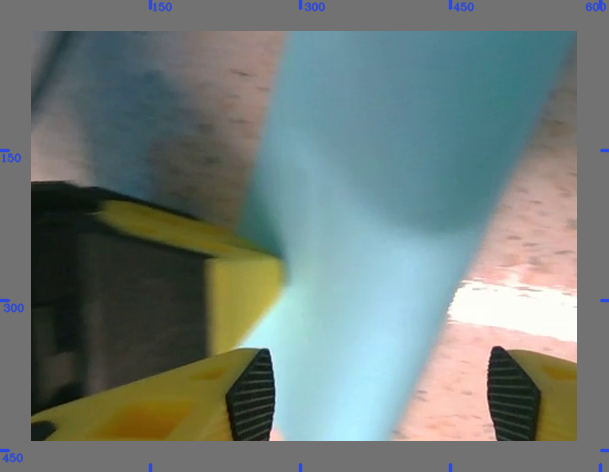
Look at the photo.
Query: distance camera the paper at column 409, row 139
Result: 148 mm
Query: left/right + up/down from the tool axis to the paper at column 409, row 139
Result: right: 9 mm, up: 21 mm
